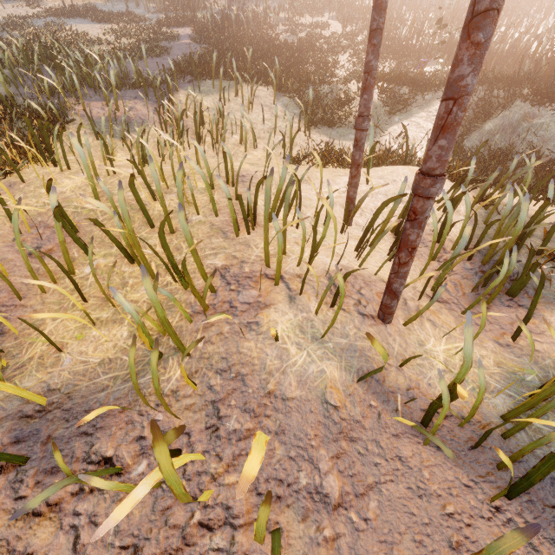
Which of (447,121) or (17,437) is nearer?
(447,121)

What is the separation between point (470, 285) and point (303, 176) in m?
2.75

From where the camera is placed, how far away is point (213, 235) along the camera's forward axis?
3.87m

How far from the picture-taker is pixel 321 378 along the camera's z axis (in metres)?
2.37

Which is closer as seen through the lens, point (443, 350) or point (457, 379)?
point (457, 379)

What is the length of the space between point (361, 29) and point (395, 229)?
19.4 meters

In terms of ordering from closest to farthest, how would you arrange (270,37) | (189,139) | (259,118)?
(189,139) → (259,118) → (270,37)

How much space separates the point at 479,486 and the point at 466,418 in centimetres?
45

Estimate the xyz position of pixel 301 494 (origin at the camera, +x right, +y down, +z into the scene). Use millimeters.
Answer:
(166, 1513, 1933)

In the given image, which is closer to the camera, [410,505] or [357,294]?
[410,505]

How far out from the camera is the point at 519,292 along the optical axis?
11.5 ft

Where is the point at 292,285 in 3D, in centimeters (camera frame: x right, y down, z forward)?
(17, 9, 305)

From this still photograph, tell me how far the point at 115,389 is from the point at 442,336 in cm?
328

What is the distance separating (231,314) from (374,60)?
129 inches

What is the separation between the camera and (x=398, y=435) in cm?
228

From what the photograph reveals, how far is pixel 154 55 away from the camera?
1234 cm

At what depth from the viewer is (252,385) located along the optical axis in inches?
91.0

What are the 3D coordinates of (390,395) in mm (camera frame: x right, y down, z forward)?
(999, 1045, 2449)

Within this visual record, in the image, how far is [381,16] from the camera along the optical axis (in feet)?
9.66

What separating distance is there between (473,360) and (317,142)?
793cm

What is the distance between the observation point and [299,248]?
363cm

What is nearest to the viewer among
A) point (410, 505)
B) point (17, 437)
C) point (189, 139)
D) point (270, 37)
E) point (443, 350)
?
point (410, 505)

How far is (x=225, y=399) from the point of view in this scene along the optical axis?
2.27m
